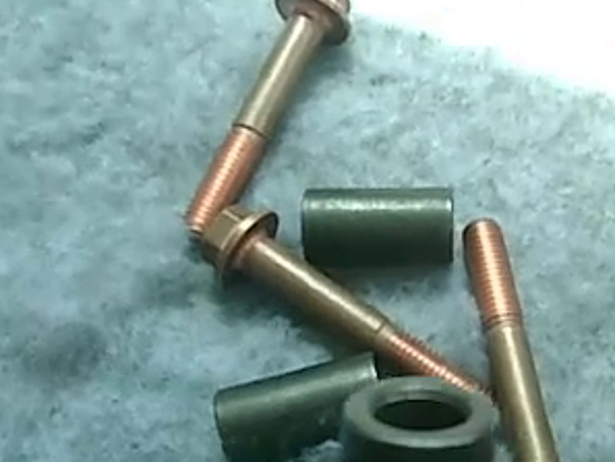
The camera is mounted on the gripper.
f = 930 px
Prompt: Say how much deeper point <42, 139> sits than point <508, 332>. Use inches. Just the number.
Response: 2.0

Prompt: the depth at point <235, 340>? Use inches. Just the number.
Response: 8.6

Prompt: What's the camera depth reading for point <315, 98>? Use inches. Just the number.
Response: 9.8

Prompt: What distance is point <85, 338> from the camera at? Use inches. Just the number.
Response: 8.8

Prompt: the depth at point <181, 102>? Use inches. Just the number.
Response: 9.9

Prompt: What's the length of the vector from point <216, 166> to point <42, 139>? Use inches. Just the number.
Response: 1.9

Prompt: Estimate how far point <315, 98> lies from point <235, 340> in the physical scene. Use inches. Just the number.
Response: 2.7

